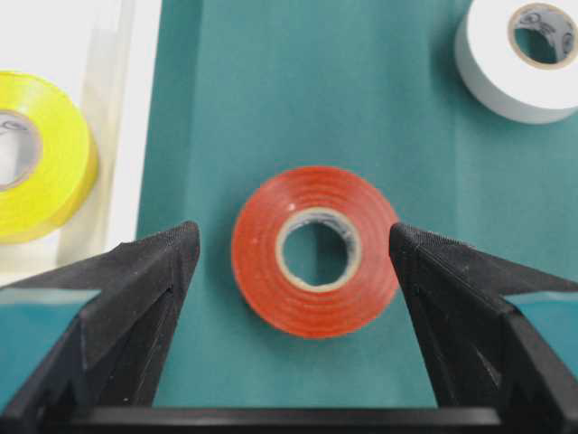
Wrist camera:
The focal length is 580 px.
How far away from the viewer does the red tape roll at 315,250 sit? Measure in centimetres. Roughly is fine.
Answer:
26 cm
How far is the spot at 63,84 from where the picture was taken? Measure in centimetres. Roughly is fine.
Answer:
27 cm
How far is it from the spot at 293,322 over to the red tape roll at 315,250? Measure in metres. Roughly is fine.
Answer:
0.04 m
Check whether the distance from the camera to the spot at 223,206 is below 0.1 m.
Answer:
no
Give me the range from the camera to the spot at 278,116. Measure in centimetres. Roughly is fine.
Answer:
28 cm
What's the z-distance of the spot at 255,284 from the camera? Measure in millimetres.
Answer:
239 mm
